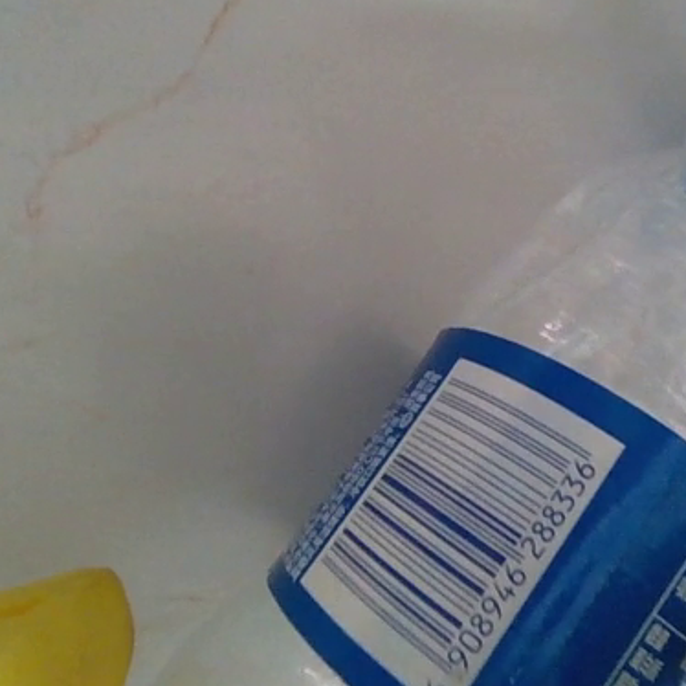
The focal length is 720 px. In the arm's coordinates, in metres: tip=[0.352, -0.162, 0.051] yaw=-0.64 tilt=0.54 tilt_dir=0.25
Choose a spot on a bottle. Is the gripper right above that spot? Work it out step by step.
Bottle: pixel (580, 503)
Where the gripper would land: (445, 604)
Error right in the picture ≈ 0.005 m
Error up in the picture ≈ 0.018 m
Picture right, in the arm's axes = (cos(yaw), sin(yaw)) = (cos(-0.64), sin(-0.64)) = (0.802, -0.597)
Picture up, in the arm's axes = (-sin(yaw), cos(yaw)) = (0.597, 0.802)
Move = error right * picture right + error up * picture up = 0.005 * (0.802, -0.597) + 0.018 * (0.597, 0.802) = (0.015, 0.011) m
Target = tip + move = (0.352, -0.162) + (0.015, 0.011) = (0.367, -0.151) m
Length of the move = sqrt(0.015^2 + 0.011^2) = 0.019 m
Lined up (within 0.02 m)? 0.019 < 0.02, so yes
